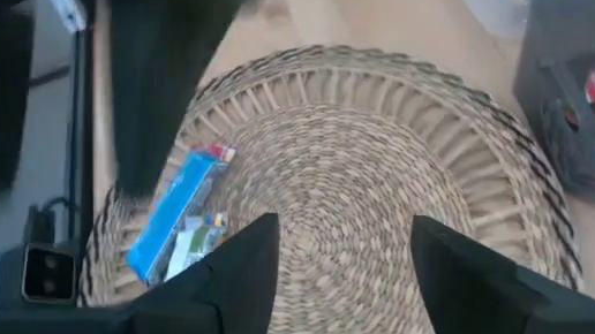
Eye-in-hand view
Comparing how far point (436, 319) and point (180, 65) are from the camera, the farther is point (180, 65).
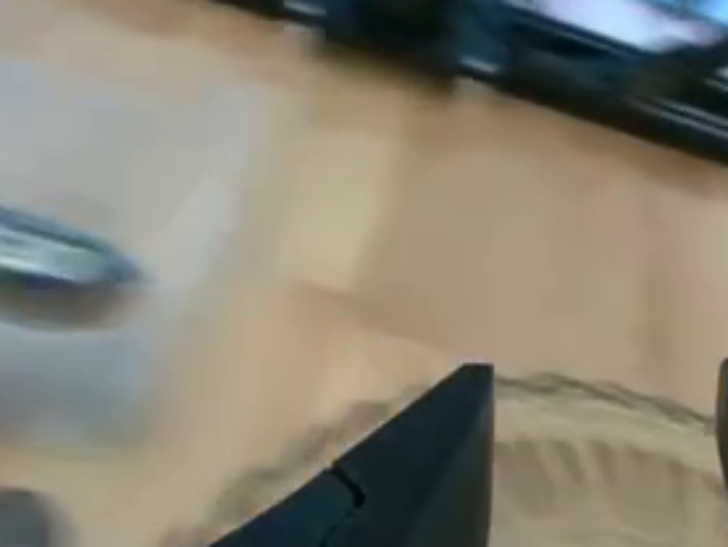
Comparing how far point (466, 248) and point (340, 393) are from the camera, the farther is point (466, 248).
